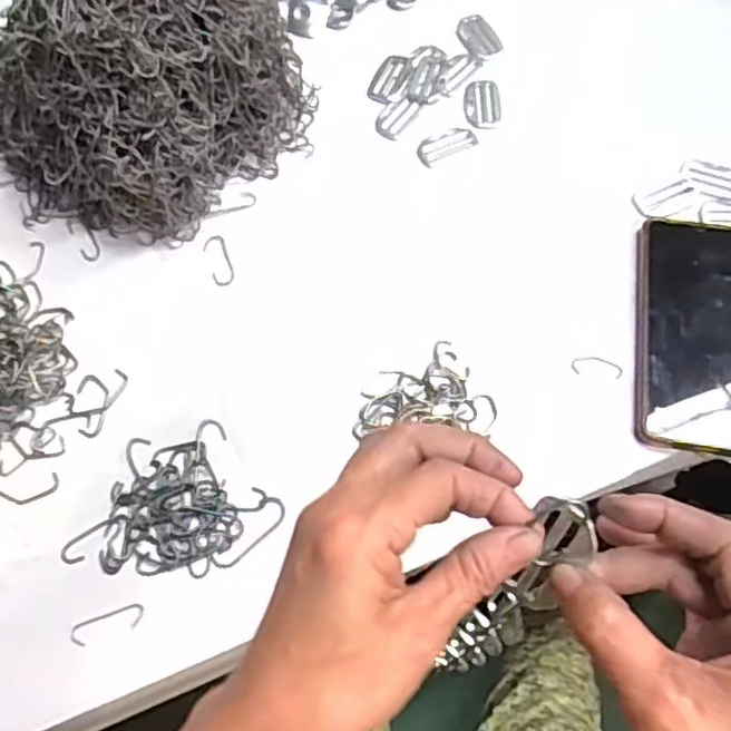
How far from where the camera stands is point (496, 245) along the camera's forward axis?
1.749 feet

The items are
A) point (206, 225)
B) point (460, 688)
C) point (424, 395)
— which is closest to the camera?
point (424, 395)

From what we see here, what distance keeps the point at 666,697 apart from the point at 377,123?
461mm

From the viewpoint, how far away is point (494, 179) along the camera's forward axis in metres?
0.556

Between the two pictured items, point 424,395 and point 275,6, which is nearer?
point 424,395

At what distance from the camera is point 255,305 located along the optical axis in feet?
1.687

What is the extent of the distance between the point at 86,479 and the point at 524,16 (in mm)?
505

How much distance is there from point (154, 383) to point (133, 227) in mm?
121

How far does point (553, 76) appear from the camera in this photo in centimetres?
59.4

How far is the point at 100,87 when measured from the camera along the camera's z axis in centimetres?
46.7

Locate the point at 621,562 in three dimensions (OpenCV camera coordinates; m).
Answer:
(0.091, 0.070, 0.266)

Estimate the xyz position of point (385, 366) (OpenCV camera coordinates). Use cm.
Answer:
(1.3, 0.0, 49.0)

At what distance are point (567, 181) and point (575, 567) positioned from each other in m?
0.368

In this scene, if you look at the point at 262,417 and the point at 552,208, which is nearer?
the point at 262,417

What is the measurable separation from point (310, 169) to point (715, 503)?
0.849 m

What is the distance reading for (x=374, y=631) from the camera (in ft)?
0.766

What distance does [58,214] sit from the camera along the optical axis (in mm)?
547

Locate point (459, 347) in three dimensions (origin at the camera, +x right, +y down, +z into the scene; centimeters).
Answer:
(6.3, -1.2, 49.5)

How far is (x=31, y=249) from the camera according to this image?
0.539 m

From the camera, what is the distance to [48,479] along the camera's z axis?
0.464 meters

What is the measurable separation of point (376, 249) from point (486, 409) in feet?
0.473

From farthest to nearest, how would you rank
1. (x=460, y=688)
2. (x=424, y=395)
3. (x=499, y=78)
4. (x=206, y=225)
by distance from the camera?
(x=460, y=688) → (x=499, y=78) → (x=206, y=225) → (x=424, y=395)

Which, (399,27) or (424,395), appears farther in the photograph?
(399,27)
